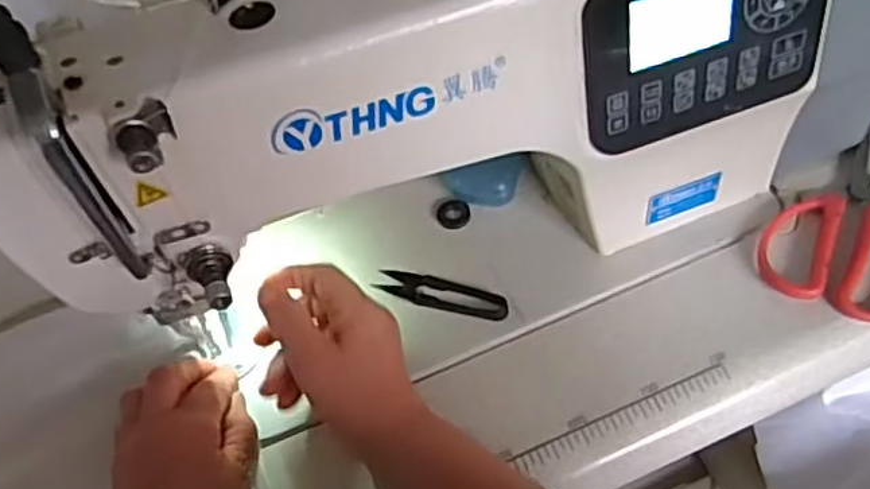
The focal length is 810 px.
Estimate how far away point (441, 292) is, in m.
0.555
